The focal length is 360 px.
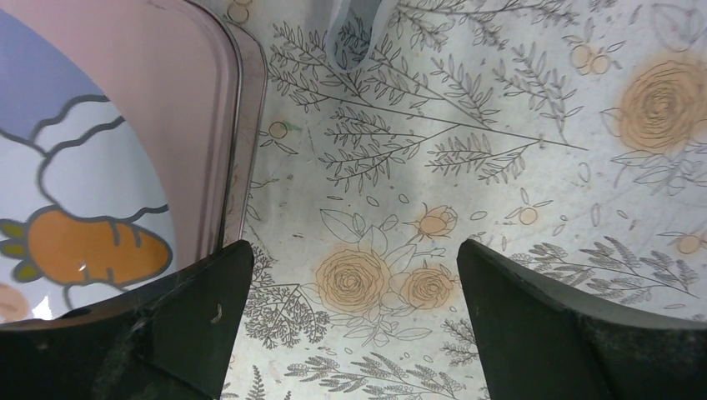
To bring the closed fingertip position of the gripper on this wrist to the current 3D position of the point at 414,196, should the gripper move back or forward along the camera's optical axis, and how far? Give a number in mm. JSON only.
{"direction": "forward", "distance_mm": 31}

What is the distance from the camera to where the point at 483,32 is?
0.16 m

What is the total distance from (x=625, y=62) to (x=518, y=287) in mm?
134

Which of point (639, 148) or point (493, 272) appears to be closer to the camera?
point (493, 272)

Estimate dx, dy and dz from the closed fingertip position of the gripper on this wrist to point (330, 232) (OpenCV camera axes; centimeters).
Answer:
(-1.3, -0.3, 3.8)

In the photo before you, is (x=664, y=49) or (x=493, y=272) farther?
(x=664, y=49)

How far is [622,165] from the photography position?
0.575 feet

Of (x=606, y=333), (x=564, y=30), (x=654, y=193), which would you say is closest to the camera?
(x=606, y=333)

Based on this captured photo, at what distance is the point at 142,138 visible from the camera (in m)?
0.11

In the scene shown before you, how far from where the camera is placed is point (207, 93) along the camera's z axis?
0.353ft

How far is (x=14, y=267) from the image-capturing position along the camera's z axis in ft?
0.41

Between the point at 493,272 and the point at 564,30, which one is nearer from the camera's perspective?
the point at 493,272

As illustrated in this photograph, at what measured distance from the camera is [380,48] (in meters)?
0.16

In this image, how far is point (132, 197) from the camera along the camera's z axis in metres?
0.12

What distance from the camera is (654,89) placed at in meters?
0.16

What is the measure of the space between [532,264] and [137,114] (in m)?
0.19

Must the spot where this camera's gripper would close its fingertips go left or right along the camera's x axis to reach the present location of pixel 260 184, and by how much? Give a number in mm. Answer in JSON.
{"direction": "left", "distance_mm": 47}

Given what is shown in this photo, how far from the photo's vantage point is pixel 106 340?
0.06 meters

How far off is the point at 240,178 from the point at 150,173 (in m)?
0.06

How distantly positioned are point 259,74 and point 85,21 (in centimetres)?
7.0

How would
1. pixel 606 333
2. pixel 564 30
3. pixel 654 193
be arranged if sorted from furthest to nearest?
1. pixel 654 193
2. pixel 564 30
3. pixel 606 333

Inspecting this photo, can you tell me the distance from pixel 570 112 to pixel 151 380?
18.8cm

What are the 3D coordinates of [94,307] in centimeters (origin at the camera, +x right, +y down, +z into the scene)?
(-6.0, 2.3, 8.1)

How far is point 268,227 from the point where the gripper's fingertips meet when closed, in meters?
0.06

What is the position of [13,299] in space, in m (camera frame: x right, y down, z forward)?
(-0.124, 0.034, 0.129)

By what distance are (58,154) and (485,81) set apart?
0.17 metres

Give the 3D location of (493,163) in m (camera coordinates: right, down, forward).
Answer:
(0.067, -0.020, 0.175)
